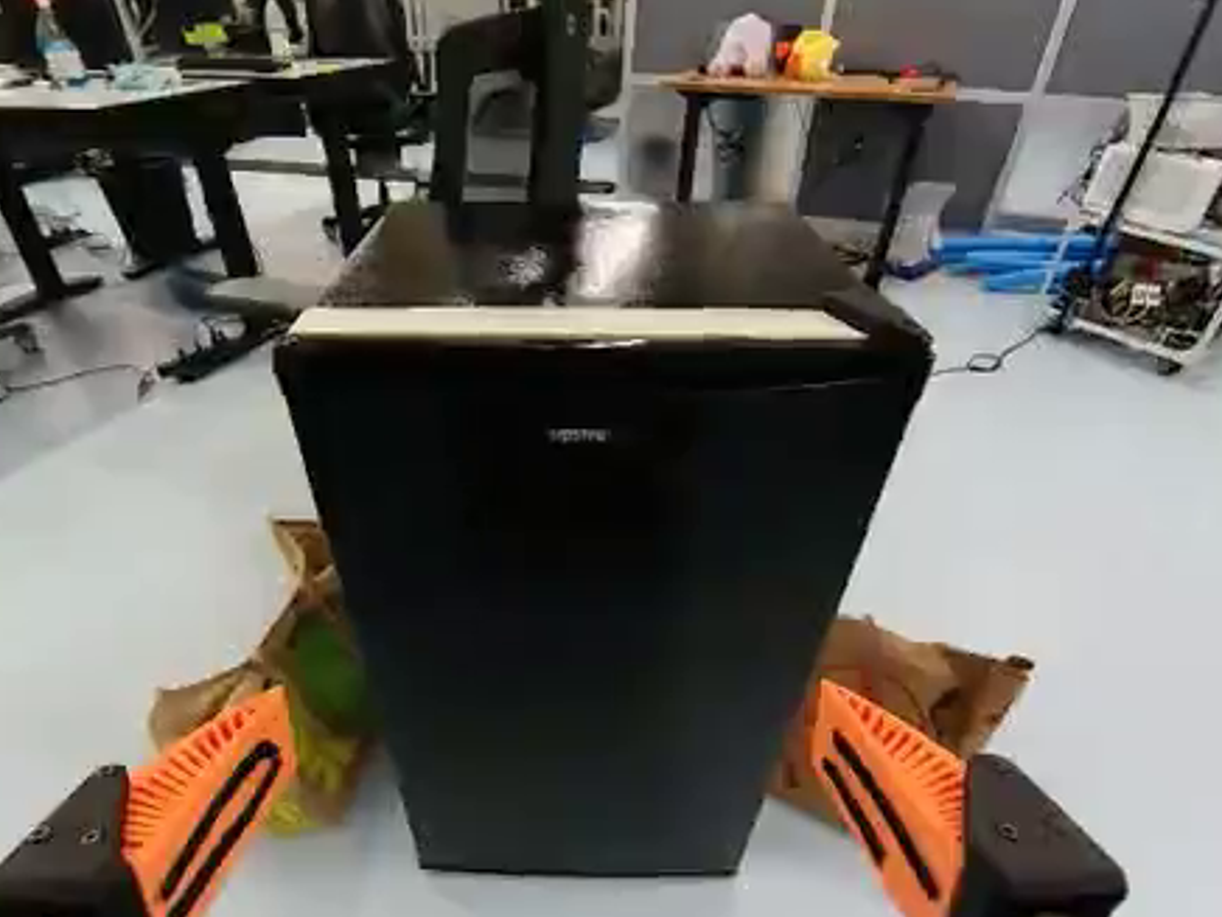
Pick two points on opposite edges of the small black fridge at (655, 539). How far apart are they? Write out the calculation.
Actual size ≈ 44.7 cm
Endpoints: (330, 537), (860, 541)
Apparent size = √((860 - 330)² + (541 - 537)²) = 530 px
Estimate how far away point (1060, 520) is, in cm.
157.0
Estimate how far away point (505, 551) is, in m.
0.57
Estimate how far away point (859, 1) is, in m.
2.55
